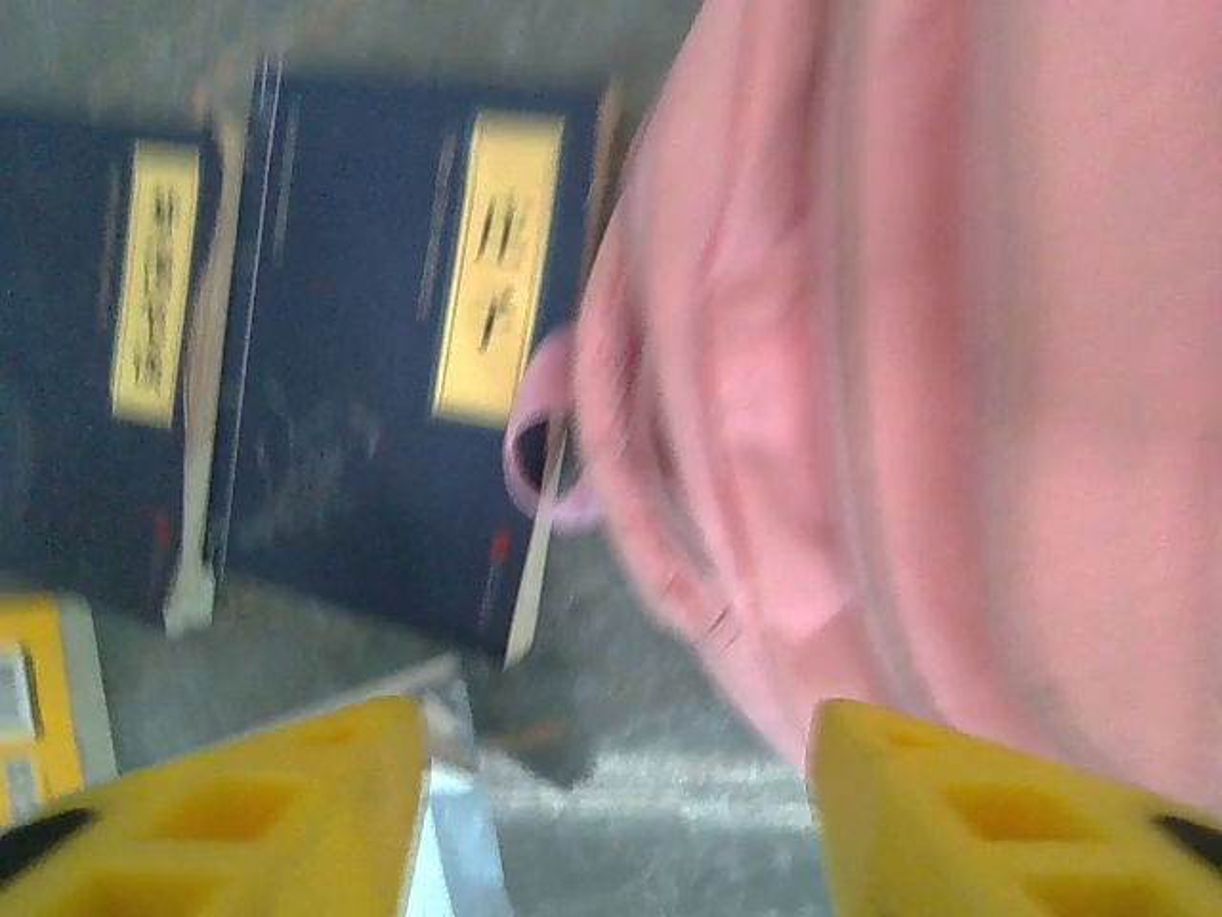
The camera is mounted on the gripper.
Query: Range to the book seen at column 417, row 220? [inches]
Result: 9.8 in
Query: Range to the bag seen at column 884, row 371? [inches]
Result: 6.2 in
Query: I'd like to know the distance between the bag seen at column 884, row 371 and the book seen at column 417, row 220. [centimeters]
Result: 16.5 cm
